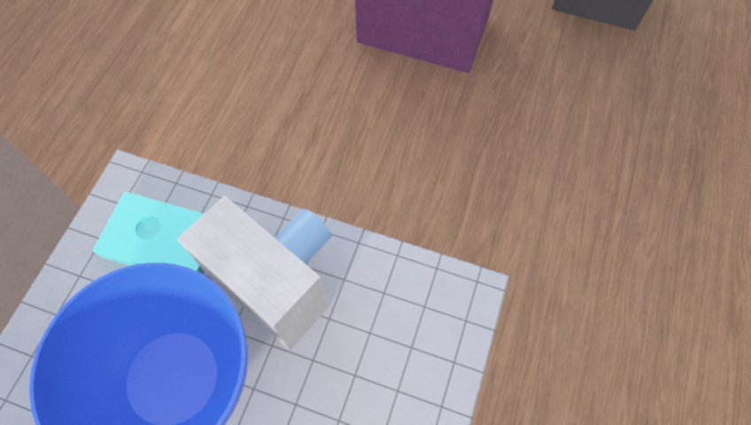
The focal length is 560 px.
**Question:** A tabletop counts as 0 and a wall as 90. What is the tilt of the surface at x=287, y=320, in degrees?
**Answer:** 90°

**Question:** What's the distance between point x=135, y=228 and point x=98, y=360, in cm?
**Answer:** 17 centimetres

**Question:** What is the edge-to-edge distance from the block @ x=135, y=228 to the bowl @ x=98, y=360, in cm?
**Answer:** 3 centimetres

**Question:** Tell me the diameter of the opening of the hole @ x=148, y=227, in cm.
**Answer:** 3 centimetres

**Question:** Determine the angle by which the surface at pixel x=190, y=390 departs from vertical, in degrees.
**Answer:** 90°

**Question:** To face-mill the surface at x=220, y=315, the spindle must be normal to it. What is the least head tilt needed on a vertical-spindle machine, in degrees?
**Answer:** 60°

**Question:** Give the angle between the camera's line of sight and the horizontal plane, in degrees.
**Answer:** 65°

